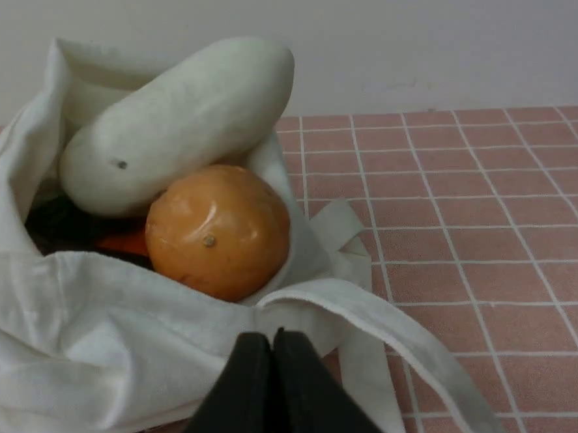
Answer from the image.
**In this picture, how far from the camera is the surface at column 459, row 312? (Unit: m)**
0.373 m.

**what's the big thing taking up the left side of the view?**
It's a white cloth bag with items in it.

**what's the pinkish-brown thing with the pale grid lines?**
a tiled surface

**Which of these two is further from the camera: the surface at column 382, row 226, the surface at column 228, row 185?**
The surface at column 382, row 226.

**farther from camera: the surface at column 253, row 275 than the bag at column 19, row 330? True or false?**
True.

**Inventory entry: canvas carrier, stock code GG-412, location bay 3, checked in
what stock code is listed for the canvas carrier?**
GG-412

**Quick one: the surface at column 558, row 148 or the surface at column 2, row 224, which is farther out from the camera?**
The surface at column 558, row 148.

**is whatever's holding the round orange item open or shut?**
It's open, with the contents showing.

